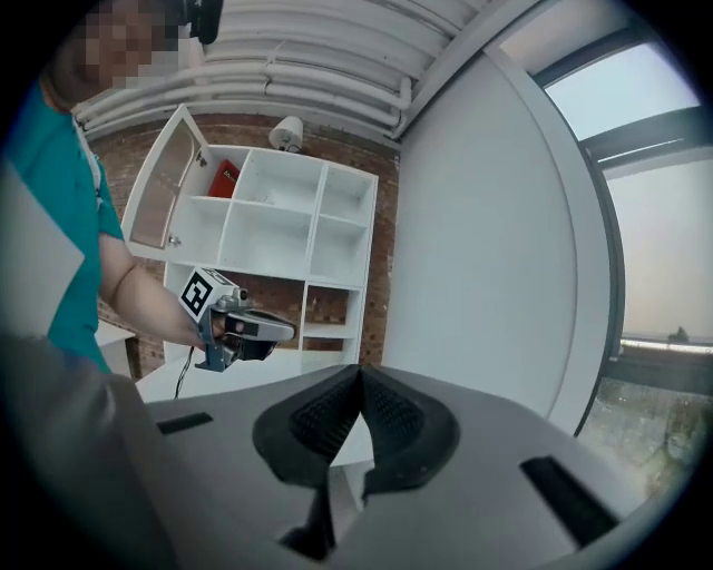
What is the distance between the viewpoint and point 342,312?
112.2cm

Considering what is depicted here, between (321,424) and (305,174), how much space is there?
116.4cm

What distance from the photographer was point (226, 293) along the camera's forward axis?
0.227 m

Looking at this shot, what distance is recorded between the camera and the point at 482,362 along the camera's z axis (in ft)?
1.683

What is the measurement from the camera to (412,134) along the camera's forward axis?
3.663 ft

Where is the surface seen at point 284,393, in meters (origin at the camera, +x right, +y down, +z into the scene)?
(-0.035, 0.049, 0.065)

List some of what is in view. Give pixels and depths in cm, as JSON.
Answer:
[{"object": "red book", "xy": [227, 176], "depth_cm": 68.9}, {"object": "shelf", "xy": [280, 224], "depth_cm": 91.6}]

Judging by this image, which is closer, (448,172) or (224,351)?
(224,351)

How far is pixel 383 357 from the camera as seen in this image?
1.183 metres

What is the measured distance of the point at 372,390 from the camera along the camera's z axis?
8.7 centimetres

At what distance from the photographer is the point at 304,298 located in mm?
761

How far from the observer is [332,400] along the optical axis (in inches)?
2.98

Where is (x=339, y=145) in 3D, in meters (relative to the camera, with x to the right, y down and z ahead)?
(-0.183, -1.136, 1.119)

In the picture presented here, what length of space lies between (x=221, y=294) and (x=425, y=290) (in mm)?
875

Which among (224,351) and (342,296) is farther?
(342,296)

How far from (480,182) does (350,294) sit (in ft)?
2.891

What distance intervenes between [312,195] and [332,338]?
0.956 metres

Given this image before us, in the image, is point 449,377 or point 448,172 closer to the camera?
point 449,377
